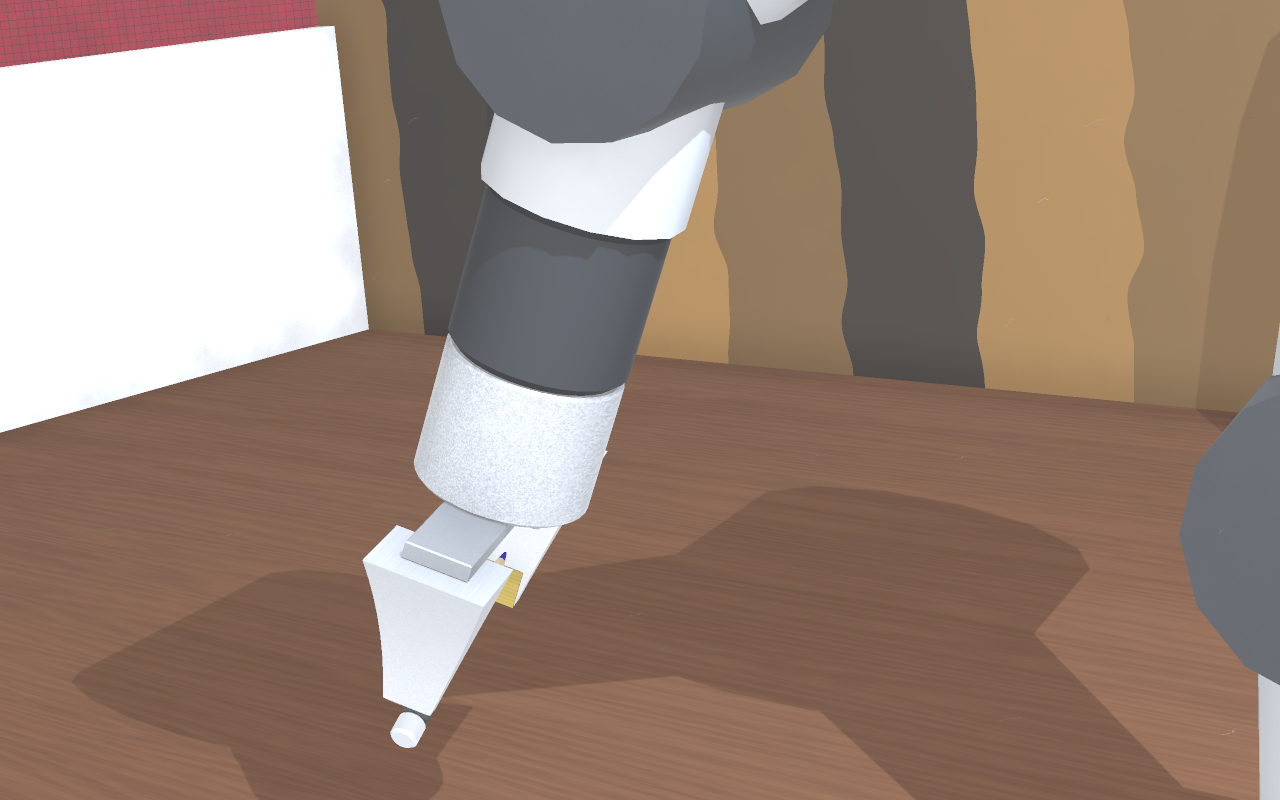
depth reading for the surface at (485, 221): 63.2 centimetres
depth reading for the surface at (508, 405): 63.7 centimetres
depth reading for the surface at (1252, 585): 52.1 centimetres
